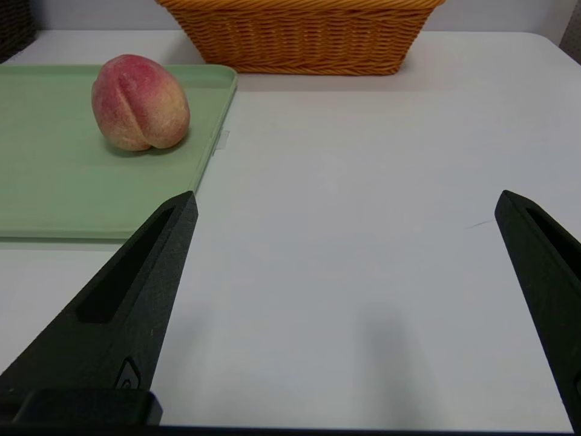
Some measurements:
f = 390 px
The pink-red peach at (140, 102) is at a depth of 29 cm.
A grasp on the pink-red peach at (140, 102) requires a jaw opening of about 7 cm.
